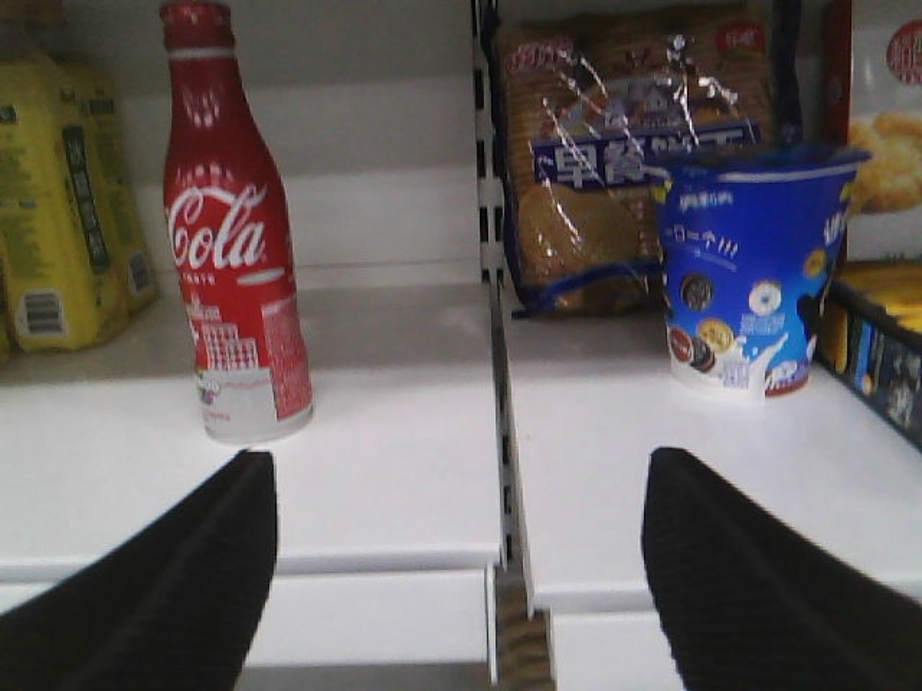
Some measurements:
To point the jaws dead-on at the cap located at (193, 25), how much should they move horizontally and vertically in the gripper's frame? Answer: 10.4 cm to the left, 8.2 cm up
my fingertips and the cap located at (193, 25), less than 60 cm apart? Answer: Yes
